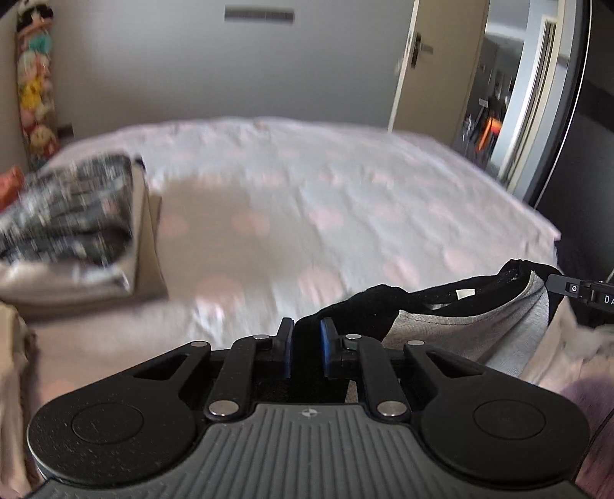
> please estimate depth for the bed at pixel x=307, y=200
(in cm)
60.1 cm or so.
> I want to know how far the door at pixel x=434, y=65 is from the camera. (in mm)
Looks like 1575 mm.
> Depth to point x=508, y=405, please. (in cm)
5.1 cm from the camera.
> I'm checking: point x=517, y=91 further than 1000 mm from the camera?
Yes.
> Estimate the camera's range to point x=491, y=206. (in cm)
74.5 cm or so.
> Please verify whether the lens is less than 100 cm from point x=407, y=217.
Yes.
